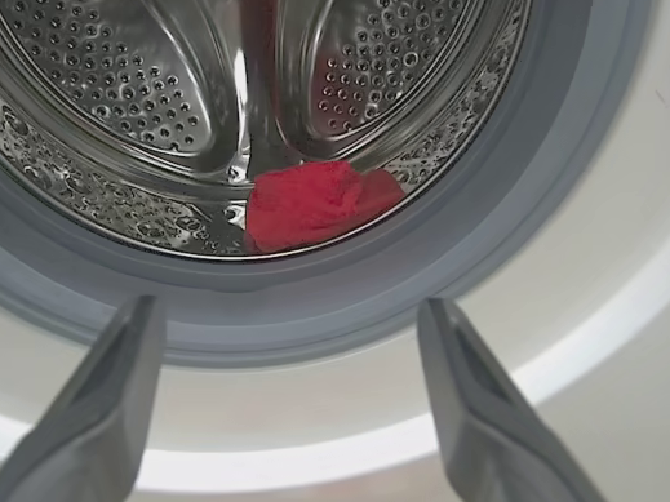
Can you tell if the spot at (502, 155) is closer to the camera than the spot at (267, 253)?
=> Yes.
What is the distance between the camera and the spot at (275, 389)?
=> 34.0 cm.
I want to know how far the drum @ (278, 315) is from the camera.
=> 31.4 cm.
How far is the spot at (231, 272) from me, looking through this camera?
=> 34.3 cm.
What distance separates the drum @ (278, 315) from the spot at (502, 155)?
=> 13.0 cm.
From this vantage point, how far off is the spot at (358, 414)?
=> 35.6 cm.
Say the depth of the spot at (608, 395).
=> 34.5 cm.
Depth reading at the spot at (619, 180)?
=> 28.9 cm.
